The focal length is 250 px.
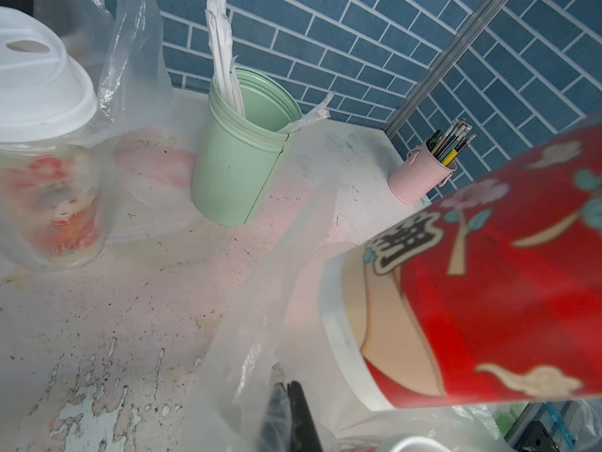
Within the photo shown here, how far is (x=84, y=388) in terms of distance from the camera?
20.4cm

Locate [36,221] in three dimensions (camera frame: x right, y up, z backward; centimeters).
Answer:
(-19.3, 0.4, -17.3)

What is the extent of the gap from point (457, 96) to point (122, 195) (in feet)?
2.729

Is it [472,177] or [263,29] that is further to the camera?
[472,177]

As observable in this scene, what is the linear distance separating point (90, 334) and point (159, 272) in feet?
0.271

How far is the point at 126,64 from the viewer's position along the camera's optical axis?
0.170 meters

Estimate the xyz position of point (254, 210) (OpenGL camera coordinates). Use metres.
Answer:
(-0.069, 0.020, -0.369)

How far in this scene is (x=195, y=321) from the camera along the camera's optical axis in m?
0.276

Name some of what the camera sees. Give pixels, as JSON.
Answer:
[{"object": "red milk tea cup", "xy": [520, 293]}]

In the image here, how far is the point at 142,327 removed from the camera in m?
0.248

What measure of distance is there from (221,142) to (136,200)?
142 mm

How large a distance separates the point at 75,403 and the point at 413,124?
944 mm

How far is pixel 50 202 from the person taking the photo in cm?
16.9

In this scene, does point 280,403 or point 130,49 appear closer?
point 280,403

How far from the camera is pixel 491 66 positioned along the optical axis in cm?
68.1

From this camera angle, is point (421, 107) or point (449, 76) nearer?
point (449, 76)

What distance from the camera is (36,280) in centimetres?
22.6

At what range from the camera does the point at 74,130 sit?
149 mm
